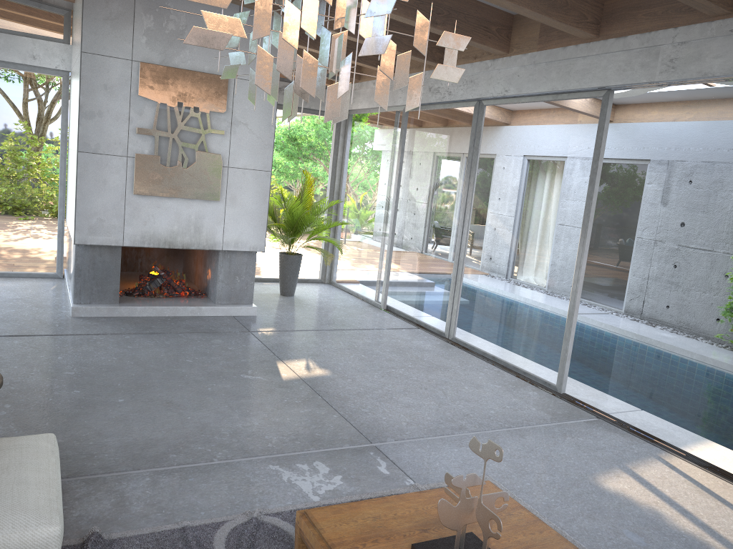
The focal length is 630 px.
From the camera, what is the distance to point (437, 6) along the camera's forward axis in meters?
5.90

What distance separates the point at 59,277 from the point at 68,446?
17.3 feet

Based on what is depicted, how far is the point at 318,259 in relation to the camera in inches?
400

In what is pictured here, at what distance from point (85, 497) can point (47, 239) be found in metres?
5.97

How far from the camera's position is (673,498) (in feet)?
13.1

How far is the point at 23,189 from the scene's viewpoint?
26.6ft

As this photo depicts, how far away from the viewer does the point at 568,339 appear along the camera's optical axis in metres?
5.76

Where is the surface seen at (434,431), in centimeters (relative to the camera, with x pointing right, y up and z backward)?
(50, -115, -465)

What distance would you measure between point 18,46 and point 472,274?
6.13 metres

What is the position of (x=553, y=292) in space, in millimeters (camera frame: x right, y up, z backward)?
(1756, -165, -5955)

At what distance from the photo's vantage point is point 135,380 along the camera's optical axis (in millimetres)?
5015

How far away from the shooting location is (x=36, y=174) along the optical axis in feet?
26.7

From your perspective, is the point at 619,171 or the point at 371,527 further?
the point at 619,171

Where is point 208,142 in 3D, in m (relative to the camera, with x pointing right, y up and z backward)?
(-1.73, 1.44, -6.94)

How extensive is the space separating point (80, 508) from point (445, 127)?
229 inches

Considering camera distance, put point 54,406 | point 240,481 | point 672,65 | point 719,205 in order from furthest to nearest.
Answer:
point 719,205 > point 672,65 > point 54,406 > point 240,481

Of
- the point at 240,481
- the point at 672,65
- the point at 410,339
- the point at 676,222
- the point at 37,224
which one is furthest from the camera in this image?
the point at 676,222

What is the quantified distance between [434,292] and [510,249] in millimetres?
1468

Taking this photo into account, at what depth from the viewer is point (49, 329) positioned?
20.0 feet

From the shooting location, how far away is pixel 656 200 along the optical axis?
976cm

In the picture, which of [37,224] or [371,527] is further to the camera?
[37,224]

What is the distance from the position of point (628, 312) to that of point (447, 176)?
453cm

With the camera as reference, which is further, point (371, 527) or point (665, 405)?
point (665, 405)
